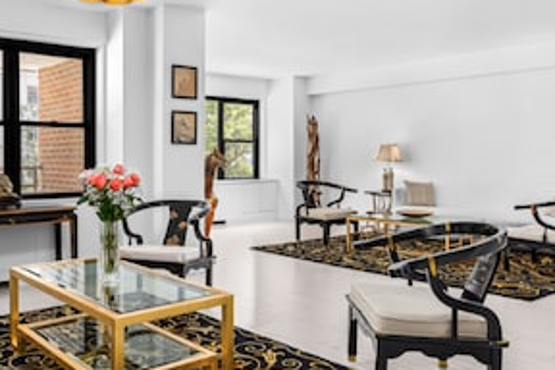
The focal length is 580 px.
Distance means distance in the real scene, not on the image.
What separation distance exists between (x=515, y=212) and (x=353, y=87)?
315 centimetres

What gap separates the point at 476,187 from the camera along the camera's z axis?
8.56 meters

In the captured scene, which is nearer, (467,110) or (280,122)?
(467,110)

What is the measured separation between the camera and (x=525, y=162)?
8.10 m

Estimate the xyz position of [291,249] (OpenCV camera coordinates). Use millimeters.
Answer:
(139, 783, 7322)

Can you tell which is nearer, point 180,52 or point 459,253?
point 459,253

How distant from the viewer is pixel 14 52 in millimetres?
5078

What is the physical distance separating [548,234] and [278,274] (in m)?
2.91

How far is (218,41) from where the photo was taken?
718 centimetres

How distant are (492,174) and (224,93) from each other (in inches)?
173

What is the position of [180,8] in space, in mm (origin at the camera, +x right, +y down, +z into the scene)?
(-963, -1729, 5506)

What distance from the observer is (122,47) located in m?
5.41

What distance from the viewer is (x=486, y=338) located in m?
2.79

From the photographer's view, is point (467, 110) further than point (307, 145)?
No

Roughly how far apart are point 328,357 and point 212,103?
7.07 meters

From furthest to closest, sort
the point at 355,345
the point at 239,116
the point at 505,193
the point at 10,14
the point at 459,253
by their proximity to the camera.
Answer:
the point at 239,116, the point at 505,193, the point at 10,14, the point at 355,345, the point at 459,253

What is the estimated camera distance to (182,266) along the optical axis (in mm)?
4230

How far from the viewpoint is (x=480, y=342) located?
2784 mm

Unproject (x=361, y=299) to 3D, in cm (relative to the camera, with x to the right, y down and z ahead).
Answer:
(41, 58, 309)

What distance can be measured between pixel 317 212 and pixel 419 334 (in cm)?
490

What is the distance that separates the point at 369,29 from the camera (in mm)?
6713

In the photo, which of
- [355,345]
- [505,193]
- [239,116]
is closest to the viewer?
[355,345]

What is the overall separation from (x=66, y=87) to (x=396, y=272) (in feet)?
12.8
